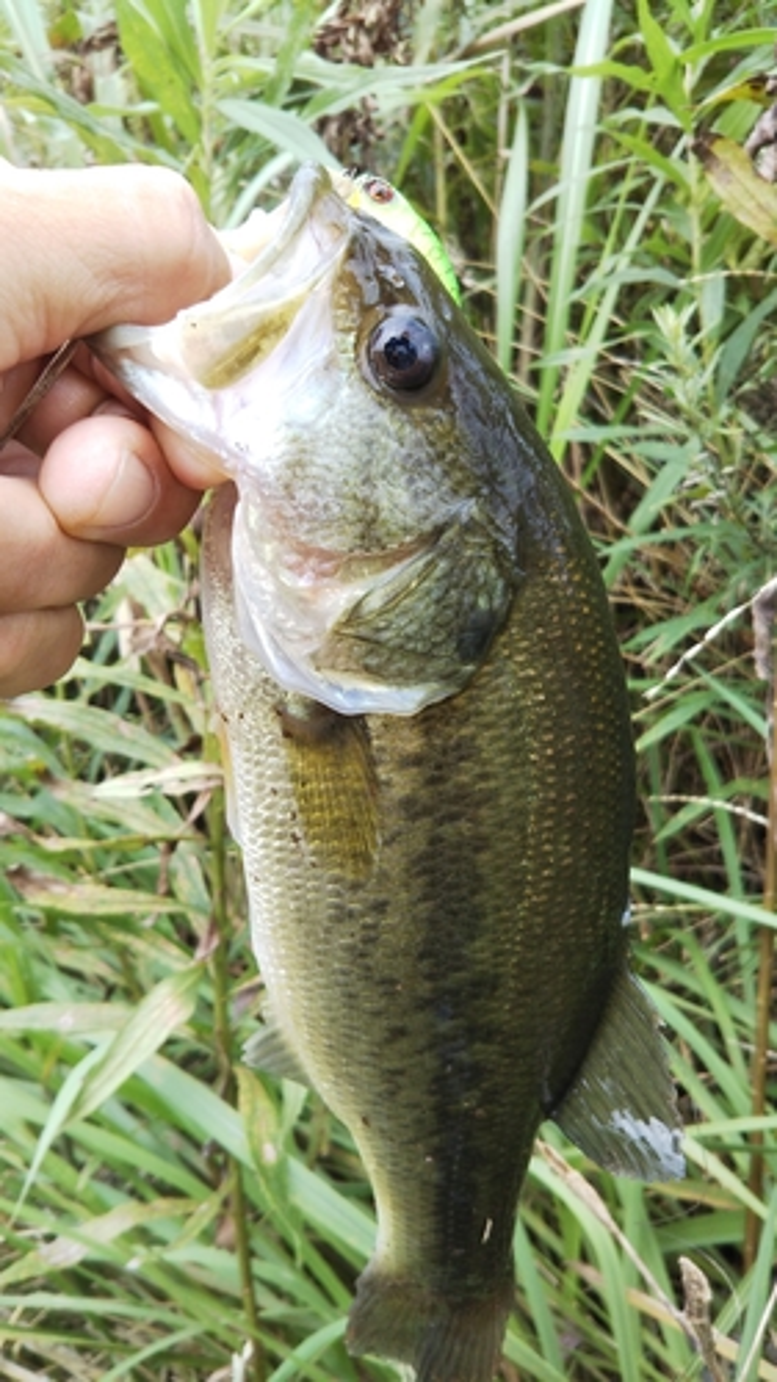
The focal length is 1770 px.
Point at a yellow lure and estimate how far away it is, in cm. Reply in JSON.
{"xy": [399, 222], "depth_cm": 31.2}
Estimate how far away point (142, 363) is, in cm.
29.2
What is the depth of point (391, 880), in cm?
31.5
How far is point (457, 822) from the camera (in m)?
0.309
